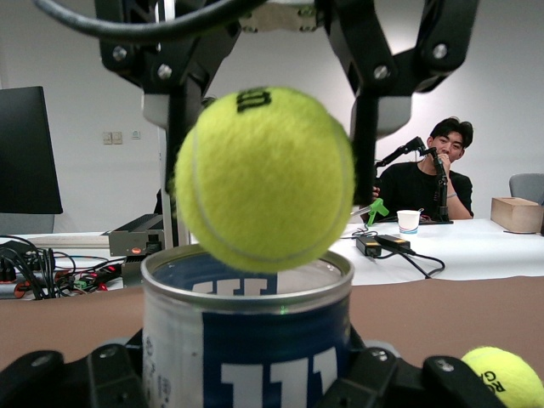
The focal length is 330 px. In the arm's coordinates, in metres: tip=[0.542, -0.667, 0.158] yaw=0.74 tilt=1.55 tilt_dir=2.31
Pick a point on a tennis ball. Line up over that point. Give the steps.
Tennis ball: at (265, 178)
Where the gripper would land: below the picture
Error right in the picture ≈ 0.010 m
Error up in the picture ≈ -0.065 m, ignoring height (the point only appears above the landing spot because of the viewpoint)
Picture right, in the arm's axes = (cos(yaw), sin(yaw)) = (cos(0.74), sin(0.74)) = (0.738, 0.674)
Picture up, in the arm's axes = (-sin(yaw), cos(yaw)) = (-0.674, 0.738)
Move = error right × picture right + error up × picture up = 0.010 × (0.738, 0.674) + (-0.065) × (-0.674, 0.738) = (0.051, -0.041) m
New position = tip + move = (0.542, -0.667) + (0.051, -0.041) = (0.593, -0.708) m
Distance to move = √(0.051² + (-0.041)²) = 0.065 m
Lined up already (within 0.02 m)? 0.065 ≥ 0.02, so no
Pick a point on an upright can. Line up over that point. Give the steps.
Upright can: at (246, 340)
Where the gripper would land: below the picture
Error right in the picture ≈ 0.004 m
Error up in the picture ≈ -0.074 m, ignoring height (the point only appears above the landing spot because of the viewpoint)
Picture right, in the arm's axes = (cos(yaw), sin(yaw)) = (cos(0.74), sin(0.74)) = (0.738, 0.674)
Picture up, in the arm's axes = (-sin(yaw), cos(yaw)) = (-0.674, 0.738)
Move = error right × picture right + error up × picture up = 0.004 × (0.738, 0.674) + (-0.074) × (-0.674, 0.738) = (0.053, -0.052) m
New position = tip + move = (0.542, -0.667) + (0.053, -0.052) = (0.595, -0.719) m
Distance to move = √(0.053² + (-0.052)²) = 0.074 m
Lined up already (within 0.02 m)? 0.074 ≥ 0.02, so no
